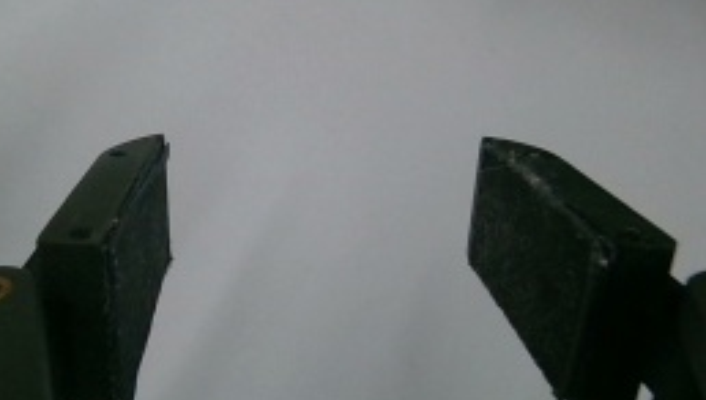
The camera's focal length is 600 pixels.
### Does pixel (340, 31) lie beyond 30 centimetres of the camera? (Y/N)
N

### How far away from the viewer does pixel (573, 6) sit? Write numbers in words.
twenty-nine centimetres

### Pixel (299, 217): less than 30 centimetres from camera? (Y/N)
Y

### Depth of pixel (592, 371) from the viewer? Write numbers in words.
eight centimetres

### what is distance between pixel (573, 6) and pixel (576, 69)
Write numbers in words.
four centimetres

### Determine the distance from pixel (592, 371) to pixel (485, 34). Write numbers in words.
twenty-one centimetres

